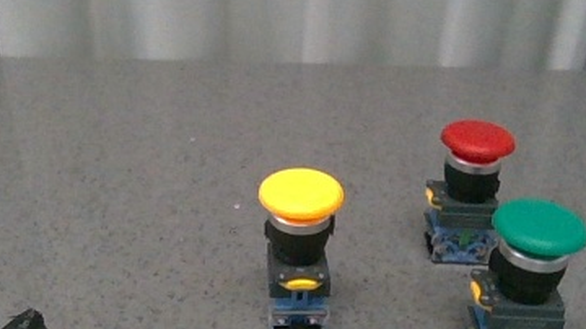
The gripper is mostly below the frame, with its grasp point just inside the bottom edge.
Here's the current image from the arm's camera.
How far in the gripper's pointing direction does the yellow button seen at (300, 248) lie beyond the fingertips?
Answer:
Estimated 161 mm.
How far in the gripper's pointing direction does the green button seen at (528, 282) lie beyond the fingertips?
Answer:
Estimated 135 mm.
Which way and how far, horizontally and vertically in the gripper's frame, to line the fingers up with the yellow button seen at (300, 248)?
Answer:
The gripper should go 14 mm to the right and 102 mm down.
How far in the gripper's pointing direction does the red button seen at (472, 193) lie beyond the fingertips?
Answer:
Estimated 223 mm.
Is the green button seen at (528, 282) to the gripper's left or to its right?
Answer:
Right.
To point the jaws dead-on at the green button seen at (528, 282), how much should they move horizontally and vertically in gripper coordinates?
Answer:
In the gripper's frame, pointing the fingers straight at the green button seen at (528, 282) calls for a shift of 107 mm to the right and 100 mm down.
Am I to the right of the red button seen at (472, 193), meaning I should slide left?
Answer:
No
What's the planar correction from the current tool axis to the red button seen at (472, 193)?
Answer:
The in-plane displacement from the gripper axis to the red button seen at (472, 193) amounts to 112 mm to the right and 110 mm down.
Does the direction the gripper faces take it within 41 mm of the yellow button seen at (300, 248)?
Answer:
No
